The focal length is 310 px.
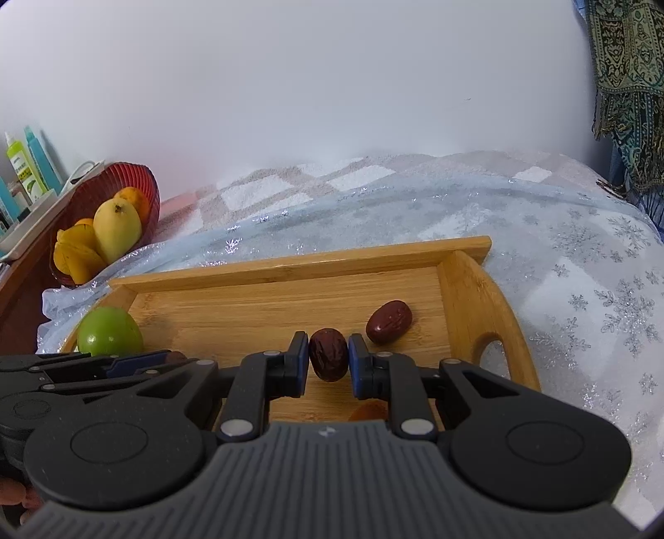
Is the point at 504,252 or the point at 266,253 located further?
the point at 266,253

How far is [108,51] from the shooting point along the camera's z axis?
35.7 cm

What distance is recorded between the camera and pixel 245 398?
0.07 meters

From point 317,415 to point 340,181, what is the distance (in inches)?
12.53

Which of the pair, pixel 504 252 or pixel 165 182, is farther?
pixel 165 182

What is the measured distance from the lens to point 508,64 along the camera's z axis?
13.24 inches

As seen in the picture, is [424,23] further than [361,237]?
Yes

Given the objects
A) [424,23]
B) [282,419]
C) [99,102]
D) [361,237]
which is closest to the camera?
[282,419]

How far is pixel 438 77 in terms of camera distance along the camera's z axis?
379 millimetres

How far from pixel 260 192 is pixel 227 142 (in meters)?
0.14

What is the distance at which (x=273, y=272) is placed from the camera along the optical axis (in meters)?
0.25

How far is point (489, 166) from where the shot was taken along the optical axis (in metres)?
0.37

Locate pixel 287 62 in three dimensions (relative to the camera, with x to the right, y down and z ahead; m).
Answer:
(-0.062, -0.303, 0.392)

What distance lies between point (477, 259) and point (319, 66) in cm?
36.4

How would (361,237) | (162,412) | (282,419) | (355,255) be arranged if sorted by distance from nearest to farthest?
1. (162,412)
2. (282,419)
3. (355,255)
4. (361,237)

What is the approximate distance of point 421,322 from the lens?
0.19 metres

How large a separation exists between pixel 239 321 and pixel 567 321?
0.25 meters

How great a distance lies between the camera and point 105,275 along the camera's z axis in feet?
1.02

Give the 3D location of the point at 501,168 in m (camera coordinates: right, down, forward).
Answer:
(0.236, -0.131, 0.361)

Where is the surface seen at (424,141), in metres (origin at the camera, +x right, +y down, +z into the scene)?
(0.154, -0.198, 0.455)

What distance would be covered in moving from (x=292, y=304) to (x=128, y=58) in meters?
0.54

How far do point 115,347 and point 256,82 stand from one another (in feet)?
1.37

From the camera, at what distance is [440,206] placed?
30.1 cm
